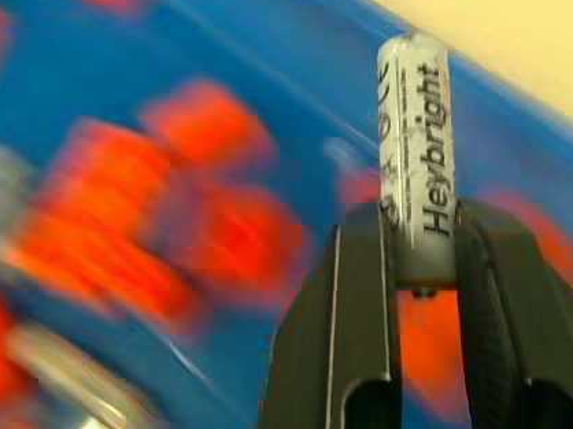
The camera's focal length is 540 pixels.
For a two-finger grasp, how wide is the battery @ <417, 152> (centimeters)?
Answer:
1.3 cm
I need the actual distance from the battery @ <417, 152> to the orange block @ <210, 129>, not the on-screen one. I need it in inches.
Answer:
4.6 in
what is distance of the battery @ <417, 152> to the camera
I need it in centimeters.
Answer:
9.5 cm
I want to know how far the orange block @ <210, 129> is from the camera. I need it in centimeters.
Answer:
19.5 cm
